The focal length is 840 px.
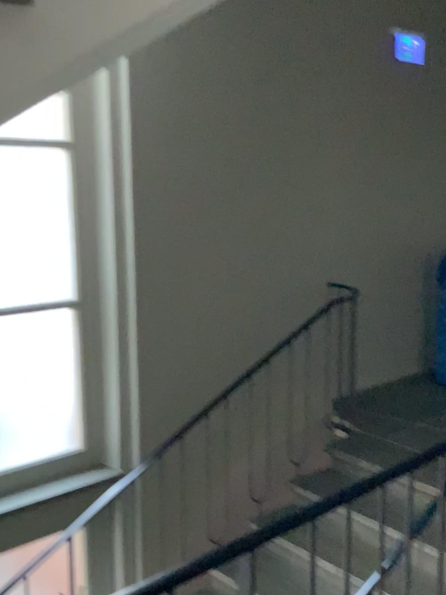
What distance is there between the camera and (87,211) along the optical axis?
182 inches

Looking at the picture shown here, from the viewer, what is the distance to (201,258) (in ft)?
16.2

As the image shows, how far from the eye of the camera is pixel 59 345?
4.62 meters

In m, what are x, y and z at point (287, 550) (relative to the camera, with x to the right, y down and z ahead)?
(0.36, 1.41, 4.61)

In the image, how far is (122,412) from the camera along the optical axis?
15.8 ft

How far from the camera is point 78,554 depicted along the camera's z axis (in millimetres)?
4611

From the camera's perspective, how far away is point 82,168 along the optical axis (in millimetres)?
4593

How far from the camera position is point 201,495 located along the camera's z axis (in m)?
4.87

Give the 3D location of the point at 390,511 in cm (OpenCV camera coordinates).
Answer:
(92, 117, 452)

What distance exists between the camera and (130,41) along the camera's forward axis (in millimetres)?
2320

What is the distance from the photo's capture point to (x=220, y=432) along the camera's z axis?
4836mm
